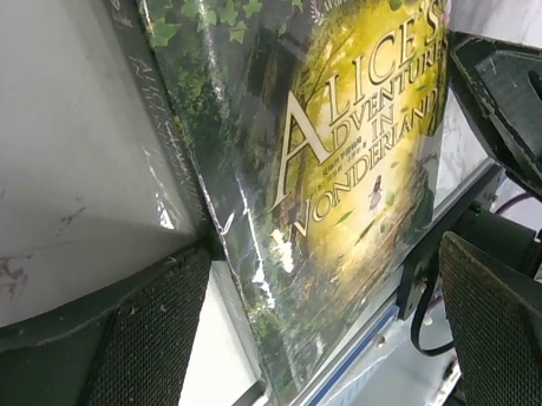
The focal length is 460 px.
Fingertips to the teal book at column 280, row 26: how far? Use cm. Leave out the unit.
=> 6.8
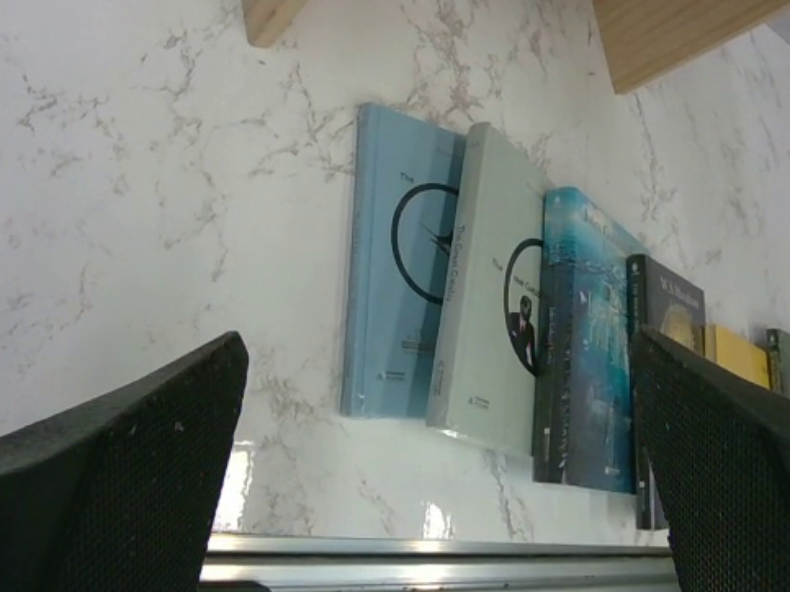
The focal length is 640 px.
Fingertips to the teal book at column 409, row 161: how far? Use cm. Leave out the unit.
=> 32.5
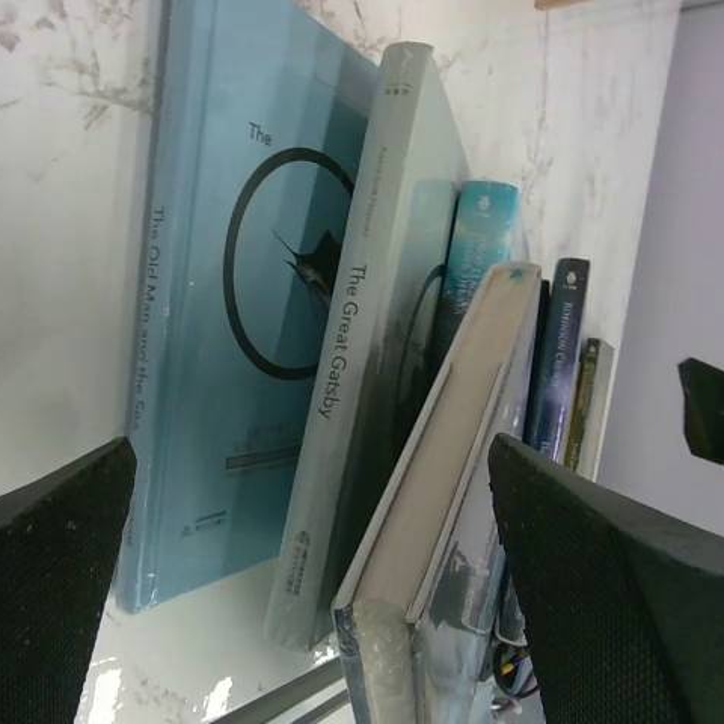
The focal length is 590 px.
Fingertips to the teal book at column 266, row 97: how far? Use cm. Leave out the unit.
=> 12.7
